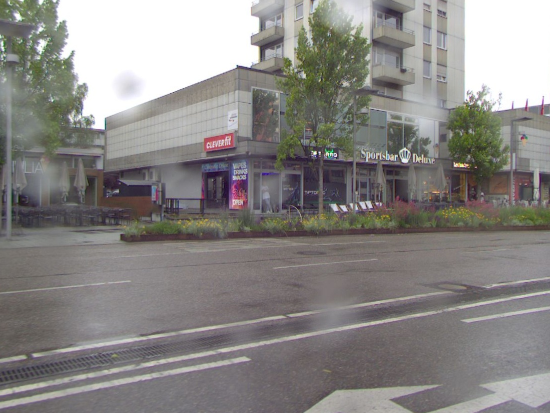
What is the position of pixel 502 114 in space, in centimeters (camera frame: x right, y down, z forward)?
(1782, -696, 3961)

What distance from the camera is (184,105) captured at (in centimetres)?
3091

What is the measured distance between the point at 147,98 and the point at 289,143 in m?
15.6

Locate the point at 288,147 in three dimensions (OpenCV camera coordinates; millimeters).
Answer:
(640, -2751, 24022)

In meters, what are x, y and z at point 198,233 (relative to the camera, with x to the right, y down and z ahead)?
(-2.44, 0.81, 15.51)

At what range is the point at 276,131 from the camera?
93.1ft

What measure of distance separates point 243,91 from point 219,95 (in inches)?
71.0

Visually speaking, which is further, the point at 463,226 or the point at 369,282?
the point at 463,226

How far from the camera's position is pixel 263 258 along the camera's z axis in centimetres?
1068

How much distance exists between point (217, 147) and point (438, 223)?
1319 cm

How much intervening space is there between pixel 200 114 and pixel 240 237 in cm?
1619

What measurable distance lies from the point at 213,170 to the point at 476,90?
18996mm

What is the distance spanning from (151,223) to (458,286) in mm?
9695

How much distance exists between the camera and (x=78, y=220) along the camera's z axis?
2198 cm

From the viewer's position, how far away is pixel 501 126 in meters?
39.6

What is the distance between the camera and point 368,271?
9.14 m

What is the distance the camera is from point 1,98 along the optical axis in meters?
15.8

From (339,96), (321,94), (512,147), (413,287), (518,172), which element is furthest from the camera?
(518,172)

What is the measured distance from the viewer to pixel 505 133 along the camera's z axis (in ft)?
129

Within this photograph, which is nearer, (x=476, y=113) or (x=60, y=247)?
(x=60, y=247)

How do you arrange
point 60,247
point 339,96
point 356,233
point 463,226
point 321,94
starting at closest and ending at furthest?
1. point 60,247
2. point 356,233
3. point 463,226
4. point 321,94
5. point 339,96

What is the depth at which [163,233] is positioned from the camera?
14.9 m

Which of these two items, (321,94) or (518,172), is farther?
(518,172)
